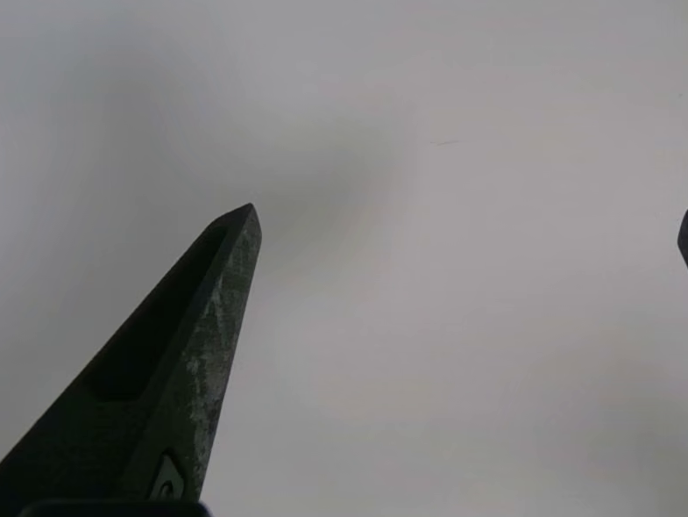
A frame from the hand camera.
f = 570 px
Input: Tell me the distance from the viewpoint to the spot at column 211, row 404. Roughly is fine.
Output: 4 in.
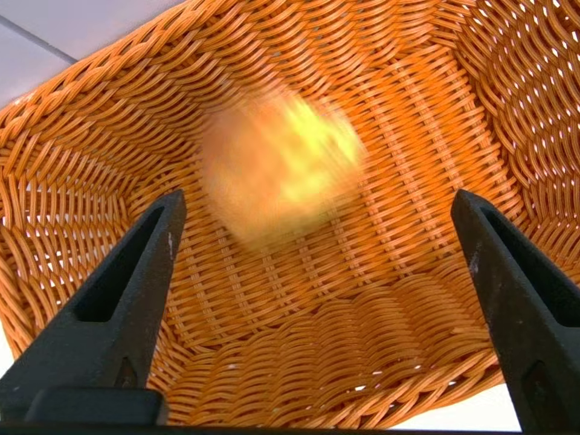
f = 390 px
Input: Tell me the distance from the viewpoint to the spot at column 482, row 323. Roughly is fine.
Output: 7 in.
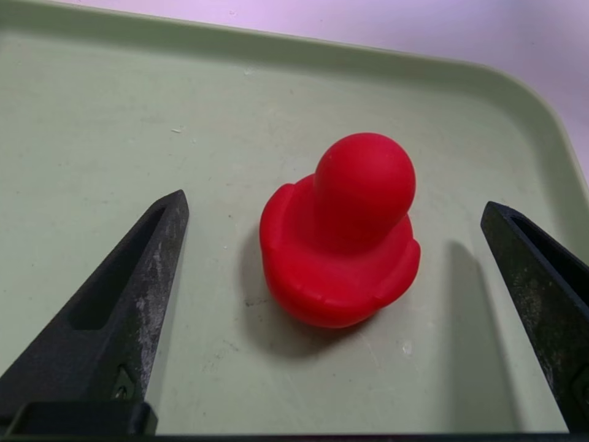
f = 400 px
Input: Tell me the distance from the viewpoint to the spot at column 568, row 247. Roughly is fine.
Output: 6 in.
